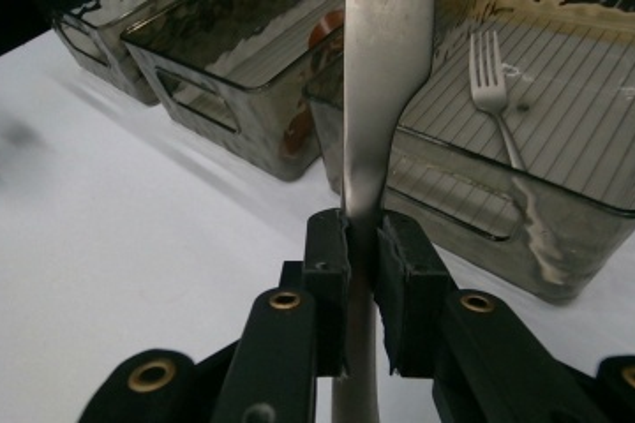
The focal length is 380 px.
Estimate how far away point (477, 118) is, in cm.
26.5
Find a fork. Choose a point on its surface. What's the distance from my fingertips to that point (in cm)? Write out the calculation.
Where the fingertips would meet: at (350, 241), depth ~ 11.2 cm
Fork: at (485, 62), depth ~ 29.9 cm
Forward = object depth - fingertip depth = 29.9 - 11.2 = 18.7 cm
Right of the fingertips ~ 12.2 cm
Down from the fingertips ~ -12.7 cm
Total distance = sqrt(forward**2 + right**2 + down**2) = sqrt(18.7**2 + 12.2**2 + (-12.7)**2) = 25.7 cm
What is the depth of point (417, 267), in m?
0.075
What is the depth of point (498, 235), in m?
0.170
